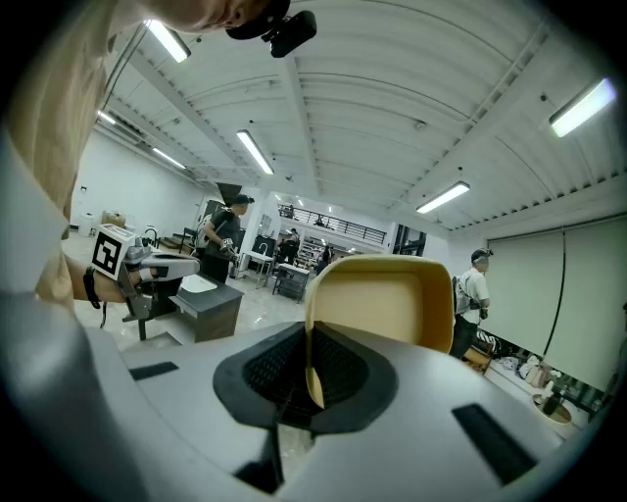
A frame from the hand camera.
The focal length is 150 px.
Looking at this photo, what's the depth of pixel x=360, y=115 in feet? Format: JSON
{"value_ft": 4.3}
Along the camera's viewing axis, how much farther is pixel x=389, y=191 than pixel x=361, y=140 in feet? Format: JSON
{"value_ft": 3.3}
Which one is closer up, pixel x=304, y=130 or pixel x=197, y=139? Format: JSON
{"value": "pixel x=304, y=130"}
Find which of pixel x=423, y=145 and pixel x=289, y=135 lies farther from the camera. Format: JSON
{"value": "pixel x=289, y=135"}
How much is the distance from pixel x=304, y=130 to pixel x=289, y=135 in feet? Format: JSON
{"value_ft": 1.7}
